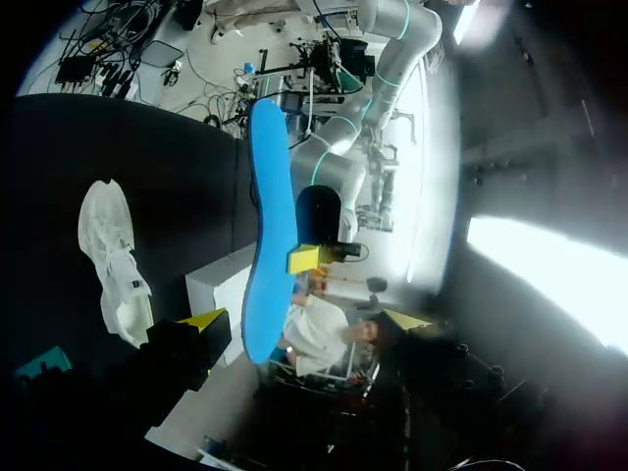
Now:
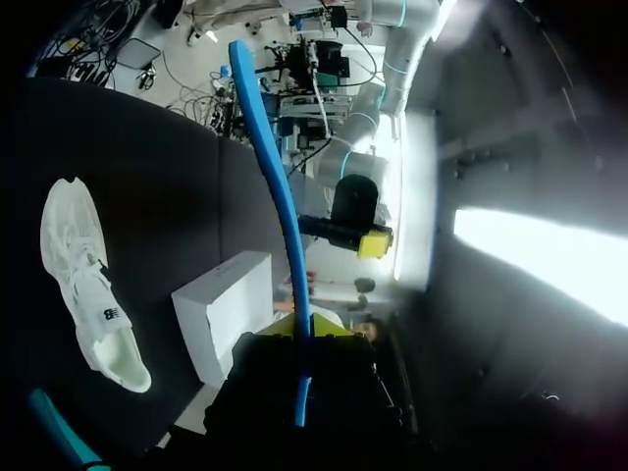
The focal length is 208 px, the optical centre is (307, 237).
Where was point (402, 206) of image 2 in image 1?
[422, 208]
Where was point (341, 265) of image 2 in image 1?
[357, 263]
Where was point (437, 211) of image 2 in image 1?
[455, 216]
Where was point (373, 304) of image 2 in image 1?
[383, 304]
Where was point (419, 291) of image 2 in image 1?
[431, 295]
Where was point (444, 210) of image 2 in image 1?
[461, 216]
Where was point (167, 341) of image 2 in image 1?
[177, 315]
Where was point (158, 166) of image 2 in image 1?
[179, 168]
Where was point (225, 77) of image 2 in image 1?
[249, 73]
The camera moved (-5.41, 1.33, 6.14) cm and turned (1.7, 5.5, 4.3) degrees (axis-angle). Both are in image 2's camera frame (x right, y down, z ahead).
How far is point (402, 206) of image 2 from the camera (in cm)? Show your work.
In image 1: (422, 208)
Lens distortion: too large to triangulate
Estimated depth ≈ 442.5 cm
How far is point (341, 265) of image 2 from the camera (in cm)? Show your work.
In image 1: (357, 263)
Lens distortion: small
Without the rotation = (357, 263) rotated by (-1.7, -5.5, -4.3) degrees = (338, 266)
Disparity in x = 338 − 341 = -3 px, too small to triangulate
Estimated depth ≈ 490.0 cm
